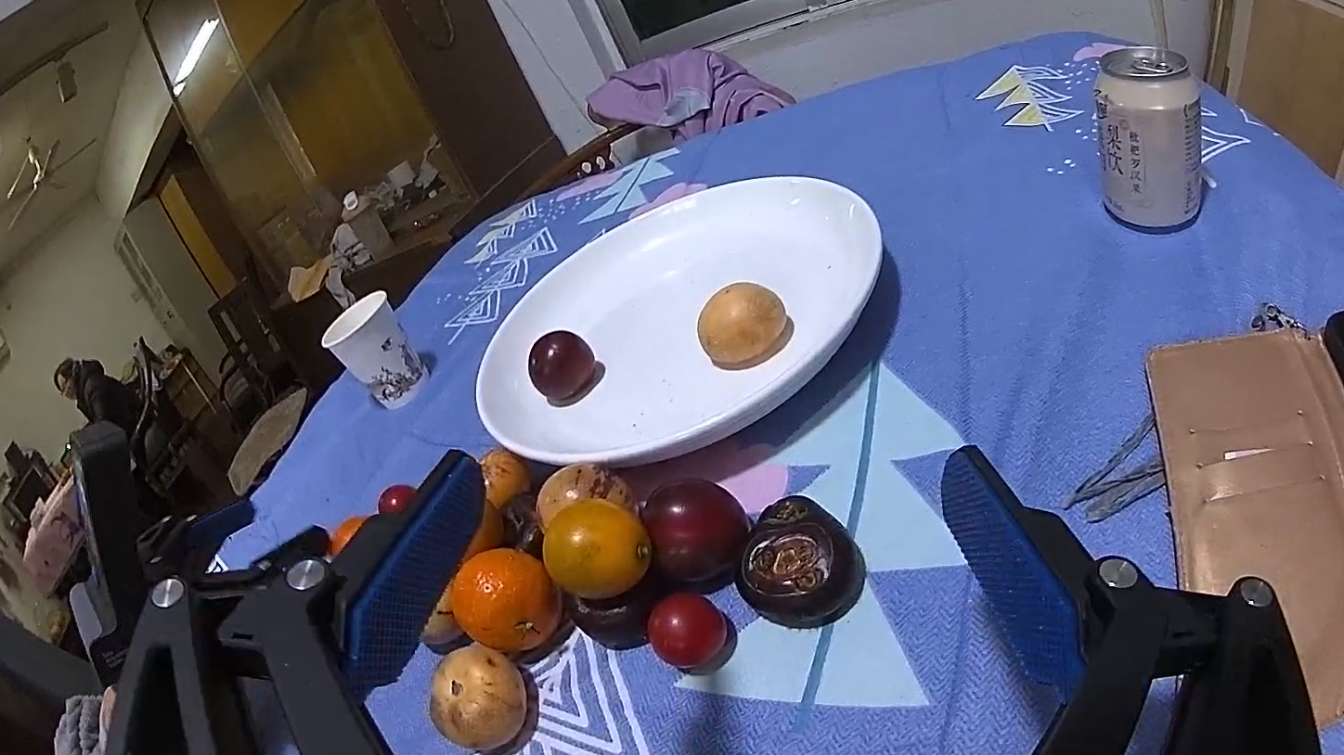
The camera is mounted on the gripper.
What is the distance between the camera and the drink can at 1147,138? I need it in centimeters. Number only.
22.1
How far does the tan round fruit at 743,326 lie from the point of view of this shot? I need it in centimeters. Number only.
28.1
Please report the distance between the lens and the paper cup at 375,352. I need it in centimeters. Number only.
40.4
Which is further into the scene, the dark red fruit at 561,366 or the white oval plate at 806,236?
white oval plate
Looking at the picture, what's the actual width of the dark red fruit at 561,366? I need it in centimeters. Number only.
4.0
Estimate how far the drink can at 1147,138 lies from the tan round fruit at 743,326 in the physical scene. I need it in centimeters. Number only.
23.4
